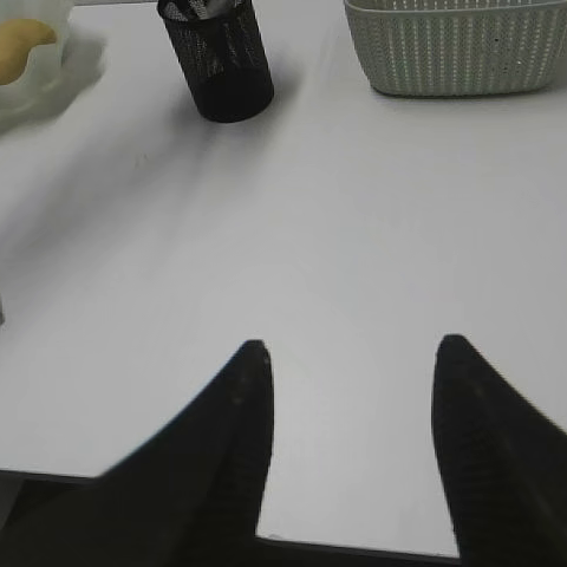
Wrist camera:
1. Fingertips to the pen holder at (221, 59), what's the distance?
Estimated at 42.3 centimeters.
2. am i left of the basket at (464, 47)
yes
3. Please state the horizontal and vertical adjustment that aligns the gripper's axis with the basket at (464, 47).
Shift 9.4 centimeters to the right and 3.7 centimeters up.
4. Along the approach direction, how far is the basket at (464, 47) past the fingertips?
38.5 centimeters ahead.
